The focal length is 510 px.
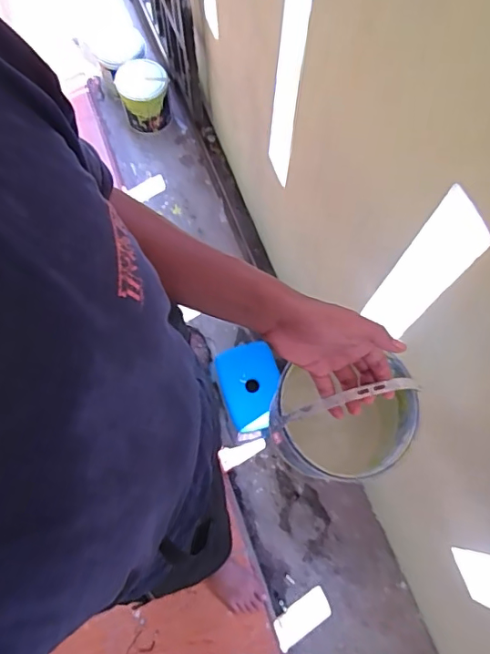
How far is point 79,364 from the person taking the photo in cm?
25.8

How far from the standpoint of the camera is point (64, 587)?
248 millimetres

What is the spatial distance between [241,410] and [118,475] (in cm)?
115.6

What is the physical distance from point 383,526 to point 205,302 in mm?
1183

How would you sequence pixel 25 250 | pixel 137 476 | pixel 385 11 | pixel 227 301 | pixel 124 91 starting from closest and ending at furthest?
pixel 25 250, pixel 137 476, pixel 227 301, pixel 385 11, pixel 124 91

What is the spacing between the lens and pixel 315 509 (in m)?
1.494

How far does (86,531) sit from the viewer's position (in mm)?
255

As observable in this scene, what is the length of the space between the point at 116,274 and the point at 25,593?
16.2 cm

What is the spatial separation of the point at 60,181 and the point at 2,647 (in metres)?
0.220

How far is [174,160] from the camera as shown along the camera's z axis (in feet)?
5.941

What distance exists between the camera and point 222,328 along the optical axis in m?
1.632

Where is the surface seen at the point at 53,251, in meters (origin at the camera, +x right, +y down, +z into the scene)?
(-0.093, -0.037, 0.251)

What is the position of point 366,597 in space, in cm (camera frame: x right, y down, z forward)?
(33.4, 74.0, 139.0)

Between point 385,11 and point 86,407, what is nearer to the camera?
point 86,407

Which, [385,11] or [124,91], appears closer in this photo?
[385,11]

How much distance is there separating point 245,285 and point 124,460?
0.784 ft

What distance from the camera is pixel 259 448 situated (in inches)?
59.94

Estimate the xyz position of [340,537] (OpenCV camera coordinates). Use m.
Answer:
(0.275, 0.606, 1.463)

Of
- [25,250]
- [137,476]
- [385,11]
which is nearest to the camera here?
[25,250]

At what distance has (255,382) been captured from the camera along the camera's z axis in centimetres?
145.0

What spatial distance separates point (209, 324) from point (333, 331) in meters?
1.181

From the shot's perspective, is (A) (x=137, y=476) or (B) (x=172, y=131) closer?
(A) (x=137, y=476)

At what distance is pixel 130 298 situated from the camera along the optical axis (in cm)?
30.2
